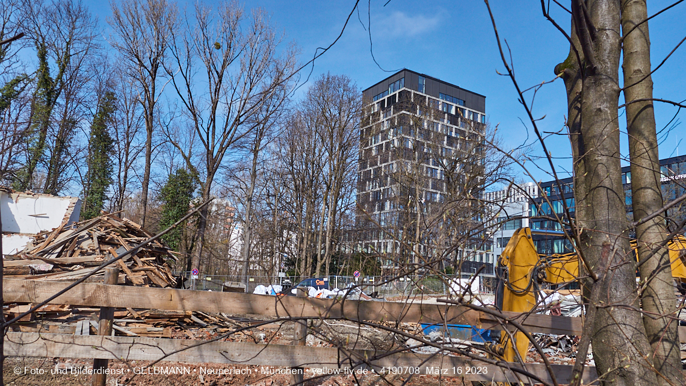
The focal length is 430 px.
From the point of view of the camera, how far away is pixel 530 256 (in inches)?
209

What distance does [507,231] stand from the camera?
48.2 meters

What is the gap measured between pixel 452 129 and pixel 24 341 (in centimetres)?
3926

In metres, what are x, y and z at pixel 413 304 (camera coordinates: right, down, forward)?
(0.57, 0.90, 3.46)

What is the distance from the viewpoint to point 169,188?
2641cm

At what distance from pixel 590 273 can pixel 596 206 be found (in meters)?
0.92

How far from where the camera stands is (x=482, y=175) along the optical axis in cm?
353

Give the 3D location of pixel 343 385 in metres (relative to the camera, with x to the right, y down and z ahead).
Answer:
(0.00, 2.52, 5.60)

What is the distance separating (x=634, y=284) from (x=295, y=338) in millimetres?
2680

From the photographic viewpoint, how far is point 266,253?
32906mm

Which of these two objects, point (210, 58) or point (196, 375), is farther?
point (210, 58)

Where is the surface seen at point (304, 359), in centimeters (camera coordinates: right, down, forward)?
(-31, 131, 337)

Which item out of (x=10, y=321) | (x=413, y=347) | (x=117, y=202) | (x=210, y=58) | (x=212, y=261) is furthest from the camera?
(x=212, y=261)

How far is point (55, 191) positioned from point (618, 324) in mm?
29083

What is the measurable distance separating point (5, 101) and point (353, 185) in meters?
19.4

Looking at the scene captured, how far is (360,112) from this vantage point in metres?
27.7

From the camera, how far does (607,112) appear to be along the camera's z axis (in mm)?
2412

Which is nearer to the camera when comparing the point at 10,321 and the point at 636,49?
the point at 10,321

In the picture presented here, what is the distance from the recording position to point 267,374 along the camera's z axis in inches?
239

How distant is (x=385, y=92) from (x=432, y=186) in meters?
32.2

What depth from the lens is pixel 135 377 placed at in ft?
18.7

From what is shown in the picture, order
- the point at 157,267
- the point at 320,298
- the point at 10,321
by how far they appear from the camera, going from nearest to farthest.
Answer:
the point at 10,321
the point at 320,298
the point at 157,267

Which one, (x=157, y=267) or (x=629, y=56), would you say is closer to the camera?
(x=629, y=56)
